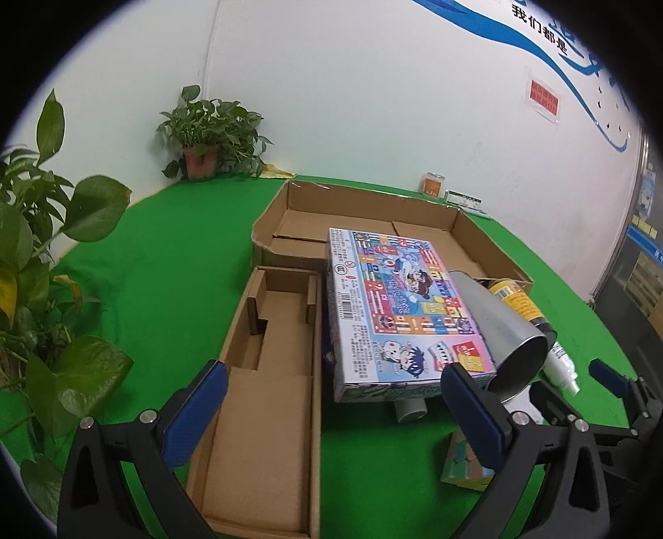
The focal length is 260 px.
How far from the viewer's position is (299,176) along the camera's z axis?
1001mm

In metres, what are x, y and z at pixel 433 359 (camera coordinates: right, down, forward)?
(0.069, 0.050, 0.160)

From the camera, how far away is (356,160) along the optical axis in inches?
38.66

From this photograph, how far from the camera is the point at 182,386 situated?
0.196 m

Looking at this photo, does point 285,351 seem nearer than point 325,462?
No

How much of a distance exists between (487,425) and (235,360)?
19.5 centimetres

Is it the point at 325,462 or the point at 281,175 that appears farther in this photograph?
the point at 281,175

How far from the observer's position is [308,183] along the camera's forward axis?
20.71 inches

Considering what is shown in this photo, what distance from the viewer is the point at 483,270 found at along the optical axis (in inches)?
16.96

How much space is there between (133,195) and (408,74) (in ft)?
3.828

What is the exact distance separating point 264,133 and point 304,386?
1062 millimetres

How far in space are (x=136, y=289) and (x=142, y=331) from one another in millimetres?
100

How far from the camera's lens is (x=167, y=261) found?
0.364 meters

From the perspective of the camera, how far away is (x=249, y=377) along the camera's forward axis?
0.584ft

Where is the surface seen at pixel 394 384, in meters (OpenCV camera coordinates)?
(0.038, 0.061, 0.144)

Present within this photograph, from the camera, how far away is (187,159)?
0.781 metres
